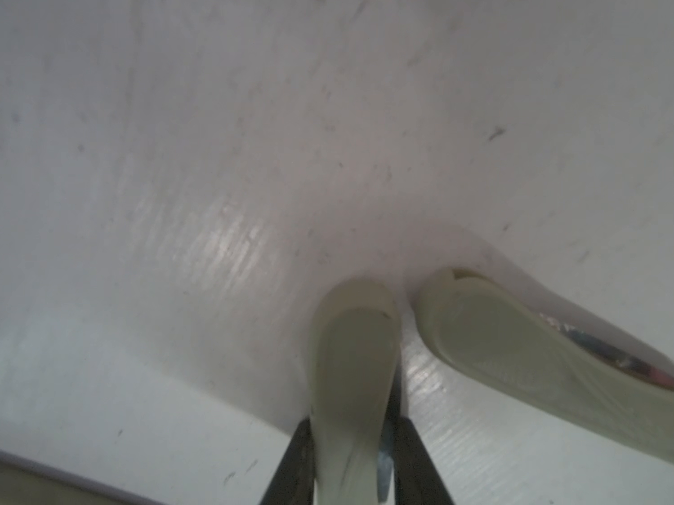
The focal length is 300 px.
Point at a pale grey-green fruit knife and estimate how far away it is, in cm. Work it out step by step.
Position in the image: (569, 374)
Edges: (545, 410), (585, 333)
Size in pixels = √((585 − 545)² + (410 − 333)²) = 87 px
Real size ≈ 2.2 cm
Distance from the camera = focal length × real size ÷ size in pixels = 300 × 2.2 ÷ 87 = 7.6 cm
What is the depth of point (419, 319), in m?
0.073
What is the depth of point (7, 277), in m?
0.071
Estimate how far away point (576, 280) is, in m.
0.075
